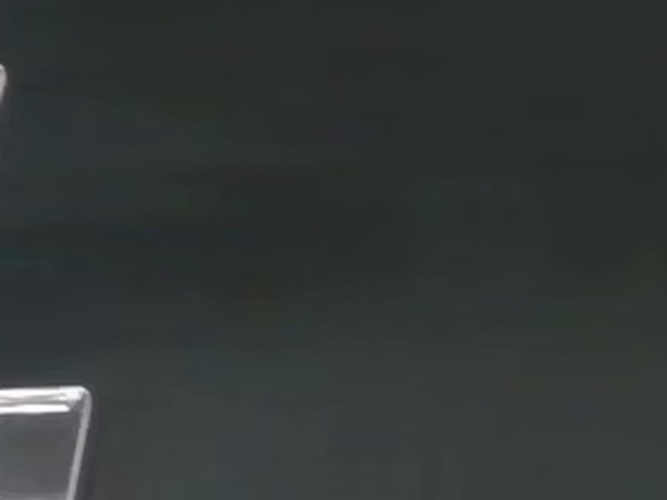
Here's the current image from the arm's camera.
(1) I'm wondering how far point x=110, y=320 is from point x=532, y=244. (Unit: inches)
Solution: 8 inches
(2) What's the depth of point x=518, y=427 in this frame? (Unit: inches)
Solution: 25 inches
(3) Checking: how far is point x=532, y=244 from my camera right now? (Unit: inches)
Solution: 28 inches
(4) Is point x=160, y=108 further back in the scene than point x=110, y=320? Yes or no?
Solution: yes
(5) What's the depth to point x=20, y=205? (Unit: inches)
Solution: 30 inches
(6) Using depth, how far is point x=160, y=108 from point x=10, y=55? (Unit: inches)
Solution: 4 inches
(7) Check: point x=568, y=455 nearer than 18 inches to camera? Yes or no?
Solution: no
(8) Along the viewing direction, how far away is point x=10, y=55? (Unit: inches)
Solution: 34 inches
